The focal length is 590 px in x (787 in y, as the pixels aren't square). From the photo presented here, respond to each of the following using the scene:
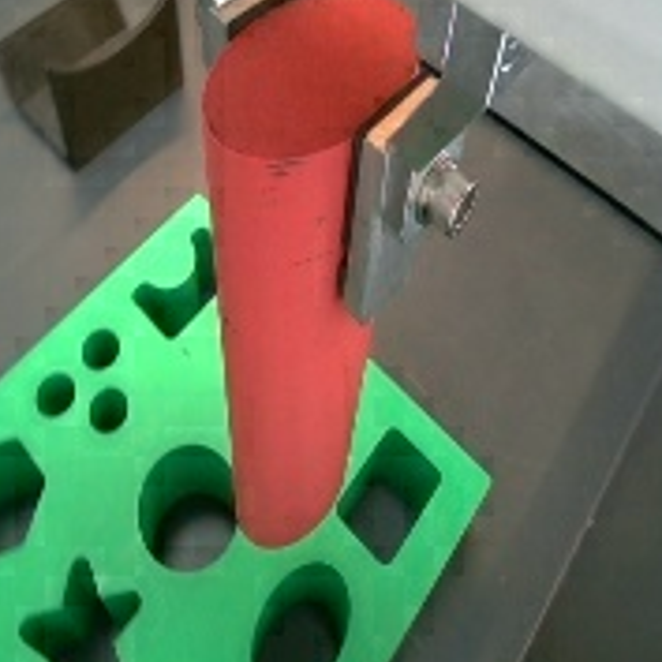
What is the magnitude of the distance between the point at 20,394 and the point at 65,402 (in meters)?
0.03

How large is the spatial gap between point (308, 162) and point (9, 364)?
33.4 cm

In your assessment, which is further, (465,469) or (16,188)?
(16,188)

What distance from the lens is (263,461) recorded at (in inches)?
7.35

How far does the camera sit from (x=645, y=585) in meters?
0.29

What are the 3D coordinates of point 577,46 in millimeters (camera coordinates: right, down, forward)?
(31, -27, 77)

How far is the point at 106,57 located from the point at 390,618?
35.8 cm

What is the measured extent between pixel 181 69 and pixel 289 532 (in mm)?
379

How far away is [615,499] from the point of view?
0.37 m

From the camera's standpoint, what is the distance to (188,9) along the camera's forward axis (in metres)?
0.56

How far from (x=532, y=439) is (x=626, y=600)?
10.6 centimetres

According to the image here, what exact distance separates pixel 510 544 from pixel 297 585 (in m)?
0.14

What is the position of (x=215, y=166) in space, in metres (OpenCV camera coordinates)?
(-0.025, -0.026, 0.123)

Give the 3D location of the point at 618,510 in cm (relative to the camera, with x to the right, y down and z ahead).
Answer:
(16.6, 7.8, 35.4)

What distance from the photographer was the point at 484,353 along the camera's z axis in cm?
41.7

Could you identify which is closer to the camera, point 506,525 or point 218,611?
point 218,611

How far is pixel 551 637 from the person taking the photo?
0.32 m

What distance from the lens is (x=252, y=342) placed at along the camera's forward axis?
0.495ft

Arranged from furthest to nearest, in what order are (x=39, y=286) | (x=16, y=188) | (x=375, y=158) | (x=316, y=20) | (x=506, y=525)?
(x=16, y=188) > (x=39, y=286) > (x=506, y=525) > (x=316, y=20) > (x=375, y=158)

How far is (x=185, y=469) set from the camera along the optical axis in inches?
12.78

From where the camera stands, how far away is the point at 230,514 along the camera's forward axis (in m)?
0.34

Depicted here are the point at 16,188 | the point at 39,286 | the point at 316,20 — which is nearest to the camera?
the point at 316,20

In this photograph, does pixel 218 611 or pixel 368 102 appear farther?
pixel 218 611
